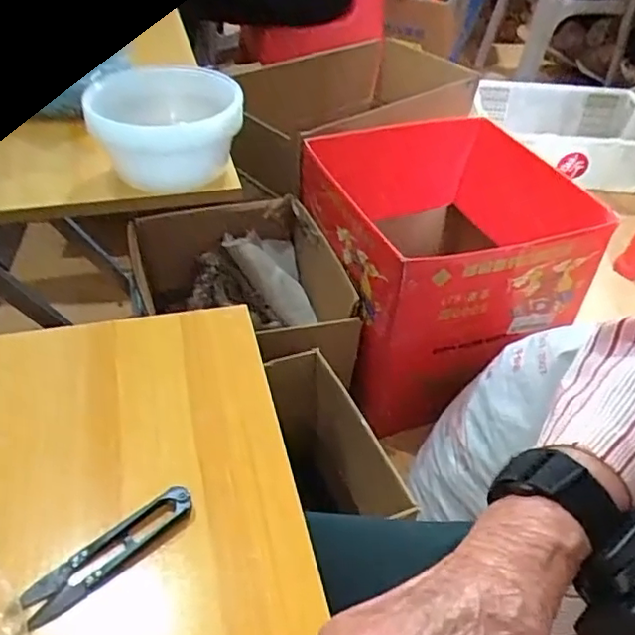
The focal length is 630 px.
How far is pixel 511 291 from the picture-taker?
35.02 inches

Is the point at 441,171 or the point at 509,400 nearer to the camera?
the point at 509,400

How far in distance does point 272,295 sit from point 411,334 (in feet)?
0.83

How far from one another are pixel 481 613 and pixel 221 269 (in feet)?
2.79

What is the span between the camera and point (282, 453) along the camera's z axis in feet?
1.29

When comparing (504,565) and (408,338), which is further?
(408,338)

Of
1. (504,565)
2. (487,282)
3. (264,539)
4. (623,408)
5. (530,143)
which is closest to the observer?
(504,565)

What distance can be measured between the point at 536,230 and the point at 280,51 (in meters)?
0.96

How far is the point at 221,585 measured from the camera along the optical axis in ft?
1.10

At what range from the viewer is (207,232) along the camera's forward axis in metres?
1.03

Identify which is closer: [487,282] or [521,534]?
[521,534]

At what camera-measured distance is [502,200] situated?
122.2 cm

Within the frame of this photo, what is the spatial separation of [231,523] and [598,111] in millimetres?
1870

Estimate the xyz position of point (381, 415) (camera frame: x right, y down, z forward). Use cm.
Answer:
(10.5, 16.0, 103.0)

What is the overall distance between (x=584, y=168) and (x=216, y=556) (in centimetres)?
157.5

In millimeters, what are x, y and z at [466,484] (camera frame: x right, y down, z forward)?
(181, 202, 761)

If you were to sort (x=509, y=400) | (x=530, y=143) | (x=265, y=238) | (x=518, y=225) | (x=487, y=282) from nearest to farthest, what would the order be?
(x=509, y=400) → (x=487, y=282) → (x=265, y=238) → (x=518, y=225) → (x=530, y=143)

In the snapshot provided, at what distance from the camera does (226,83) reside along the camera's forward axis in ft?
2.00

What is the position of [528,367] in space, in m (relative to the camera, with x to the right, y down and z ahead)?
(0.236, 0.056, 0.704)

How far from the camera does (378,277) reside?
33.86 inches

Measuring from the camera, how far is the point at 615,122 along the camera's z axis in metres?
1.91

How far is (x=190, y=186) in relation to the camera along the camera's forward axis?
1.942 feet

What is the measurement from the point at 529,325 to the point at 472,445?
11.27 inches
